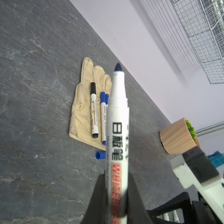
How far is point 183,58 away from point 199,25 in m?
0.144

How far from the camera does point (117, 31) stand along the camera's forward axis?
1.750ft

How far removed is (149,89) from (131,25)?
12.11 inches

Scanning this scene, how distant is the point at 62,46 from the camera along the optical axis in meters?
0.328

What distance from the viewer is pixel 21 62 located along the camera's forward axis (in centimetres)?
22.8

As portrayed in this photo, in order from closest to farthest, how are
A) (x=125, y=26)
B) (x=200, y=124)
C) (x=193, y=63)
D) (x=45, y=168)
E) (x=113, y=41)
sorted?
1. (x=45, y=168)
2. (x=125, y=26)
3. (x=113, y=41)
4. (x=193, y=63)
5. (x=200, y=124)

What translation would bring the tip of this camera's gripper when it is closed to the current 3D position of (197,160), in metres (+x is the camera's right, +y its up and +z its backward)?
(0.103, -0.005, -0.058)

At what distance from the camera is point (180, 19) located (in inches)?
18.02

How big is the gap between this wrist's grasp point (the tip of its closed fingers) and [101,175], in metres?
0.022

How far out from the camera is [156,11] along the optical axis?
0.484 meters

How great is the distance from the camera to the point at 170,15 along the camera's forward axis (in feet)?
1.606

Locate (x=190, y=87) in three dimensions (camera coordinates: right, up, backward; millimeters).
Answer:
(419, 125, -670)

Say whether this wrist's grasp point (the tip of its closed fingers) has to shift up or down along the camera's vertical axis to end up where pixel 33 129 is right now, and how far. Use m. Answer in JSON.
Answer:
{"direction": "up", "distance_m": 0.025}

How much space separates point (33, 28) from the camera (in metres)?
0.280

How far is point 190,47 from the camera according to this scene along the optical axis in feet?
1.811

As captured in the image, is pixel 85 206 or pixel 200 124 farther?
pixel 200 124

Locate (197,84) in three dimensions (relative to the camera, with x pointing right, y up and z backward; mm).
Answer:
(450, 134, -658)

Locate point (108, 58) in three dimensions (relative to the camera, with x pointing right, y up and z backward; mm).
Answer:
(-15, 205, -508)

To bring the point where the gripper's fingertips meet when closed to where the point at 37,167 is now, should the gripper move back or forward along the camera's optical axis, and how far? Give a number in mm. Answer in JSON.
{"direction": "forward", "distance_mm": 86}

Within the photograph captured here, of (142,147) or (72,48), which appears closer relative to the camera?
(72,48)

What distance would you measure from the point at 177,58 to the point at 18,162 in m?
0.667

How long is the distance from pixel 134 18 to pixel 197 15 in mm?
223

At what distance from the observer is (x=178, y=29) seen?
1.689ft

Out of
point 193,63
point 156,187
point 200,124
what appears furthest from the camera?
point 200,124

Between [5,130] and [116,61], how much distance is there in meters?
0.484

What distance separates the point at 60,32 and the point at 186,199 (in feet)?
1.475

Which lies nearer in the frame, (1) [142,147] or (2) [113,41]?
(1) [142,147]
